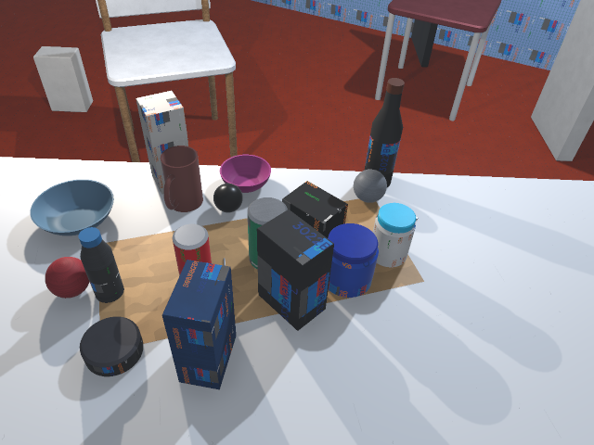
Point (575, 120) is at a depth of 2.065 meters.
Relative to the camera, point (391, 216) sits at a depth of 0.841 meters.
The distance from the camera to the box seen at (293, 268) is 0.703 meters.
The z-distance from the camera to the bowl seen at (246, 172) is 1.060 meters.
Between point (320, 297) and point (213, 24), the object deeper in the scene is point (213, 24).
Measured from the camera, point (384, 242) is 0.851 meters away.
Looking through the camera, point (394, 1) is about 2.249 meters away.
Judging by eye, point (397, 228) is 0.823 meters from the camera.
